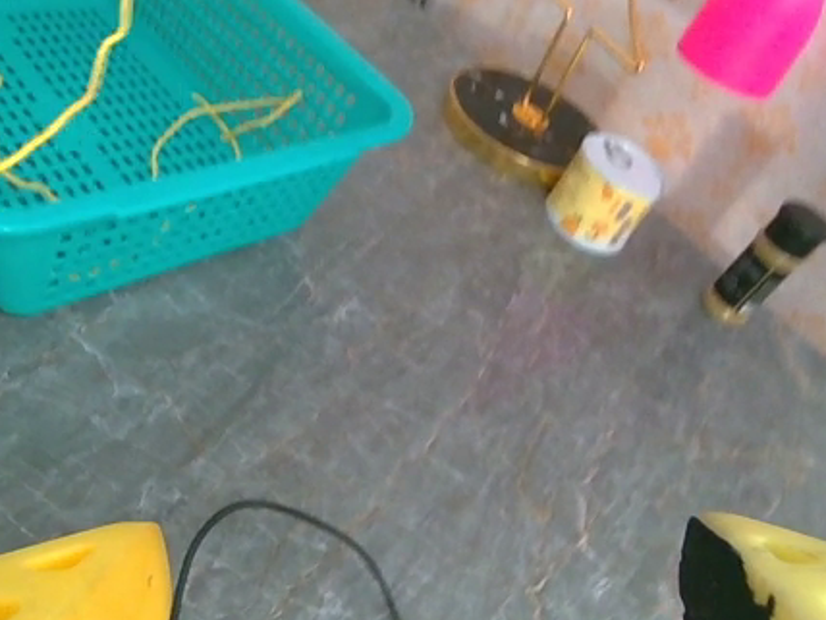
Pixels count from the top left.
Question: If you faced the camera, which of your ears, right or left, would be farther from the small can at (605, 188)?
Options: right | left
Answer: right

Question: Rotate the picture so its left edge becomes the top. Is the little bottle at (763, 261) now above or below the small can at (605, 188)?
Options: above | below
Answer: below

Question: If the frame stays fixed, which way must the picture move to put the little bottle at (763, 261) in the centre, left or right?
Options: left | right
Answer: left

